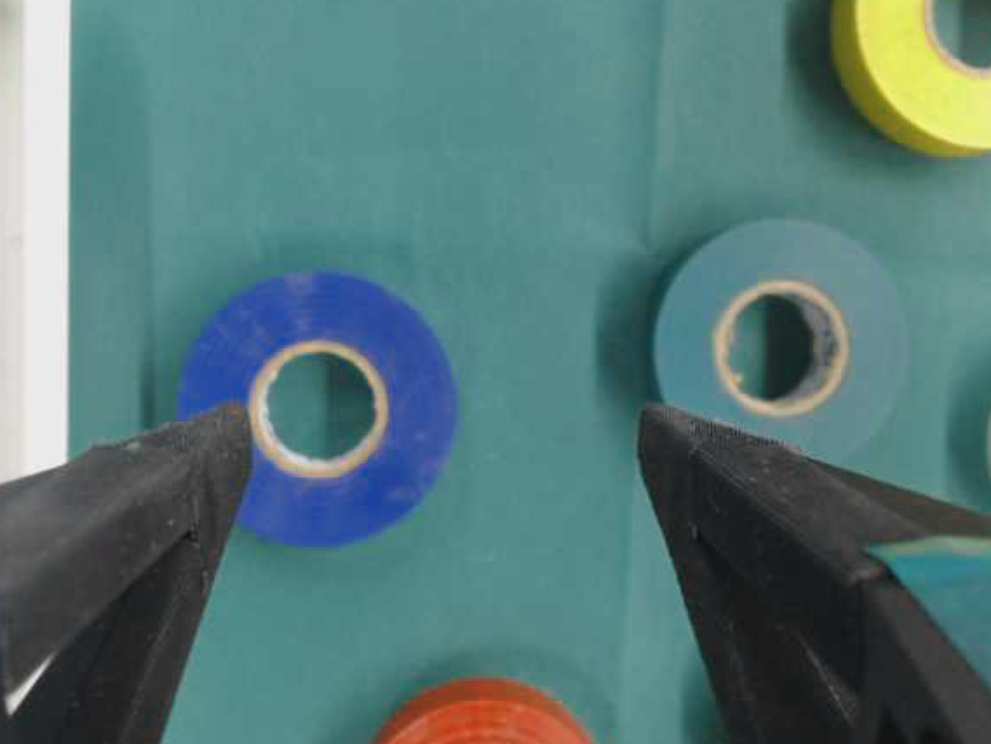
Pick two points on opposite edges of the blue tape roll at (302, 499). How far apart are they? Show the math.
Actual span ≈ 7.3 cm
Edge pixels: (258, 284), (388, 523)
Span in the image = sqrt((388 - 258)^2 + (523 - 284)^2) = 272 px
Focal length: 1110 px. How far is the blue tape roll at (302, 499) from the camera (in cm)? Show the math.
Distance = focal length * actual span / span in the image = 1110 * 7.3 / 272 = 29.8 cm
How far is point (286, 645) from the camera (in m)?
0.320
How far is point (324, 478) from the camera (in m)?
0.301
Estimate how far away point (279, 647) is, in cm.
32.0
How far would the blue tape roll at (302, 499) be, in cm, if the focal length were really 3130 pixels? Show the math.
Distance = focal length * actual span / span in the image = 3130 * 7.3 / 272 = 84.0 cm
